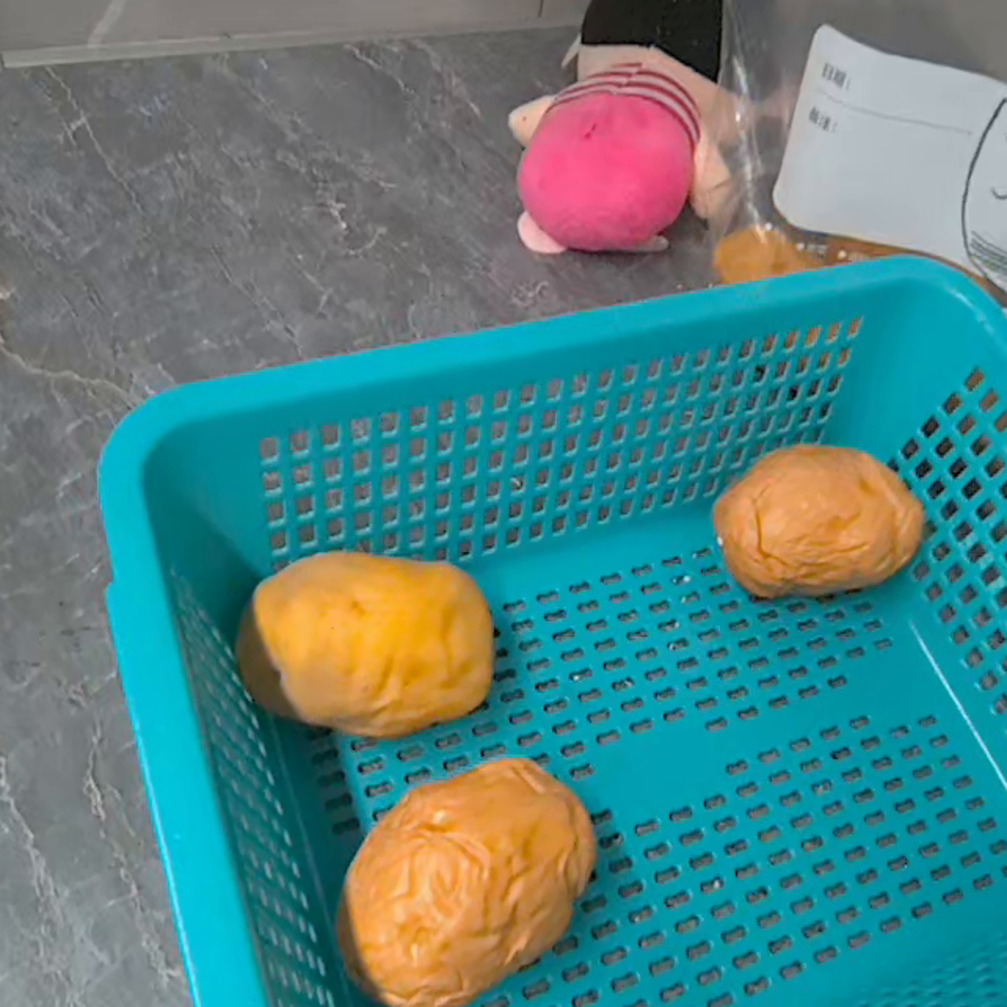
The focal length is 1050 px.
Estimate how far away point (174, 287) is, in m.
0.491
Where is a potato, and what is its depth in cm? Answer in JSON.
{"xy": [469, 872], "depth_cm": 32.1}
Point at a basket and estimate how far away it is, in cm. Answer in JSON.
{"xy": [960, 800], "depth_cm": 42.7}
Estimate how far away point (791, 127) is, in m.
0.432
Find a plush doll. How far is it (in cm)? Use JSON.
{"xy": [626, 141], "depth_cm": 51.0}
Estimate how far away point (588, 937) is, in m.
0.373
